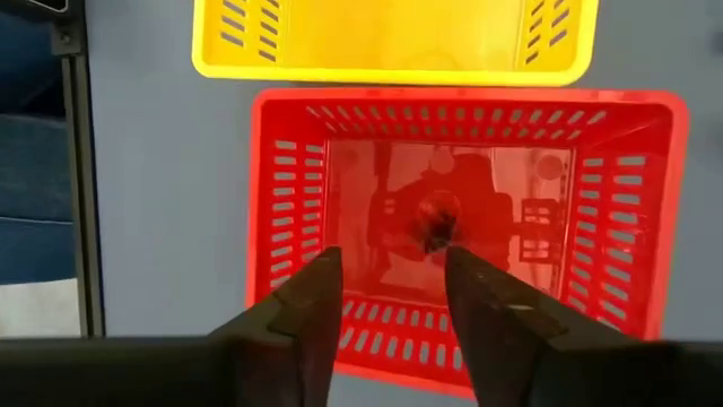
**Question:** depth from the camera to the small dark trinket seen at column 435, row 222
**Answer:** About 7.5 inches.

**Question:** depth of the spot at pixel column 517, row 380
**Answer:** About 2.7 inches.

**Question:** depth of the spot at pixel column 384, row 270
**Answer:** About 7.9 inches.

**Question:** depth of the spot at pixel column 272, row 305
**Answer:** About 2.7 inches.

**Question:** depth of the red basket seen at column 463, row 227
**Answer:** About 7.4 inches.

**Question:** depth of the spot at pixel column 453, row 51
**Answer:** About 7.2 inches.

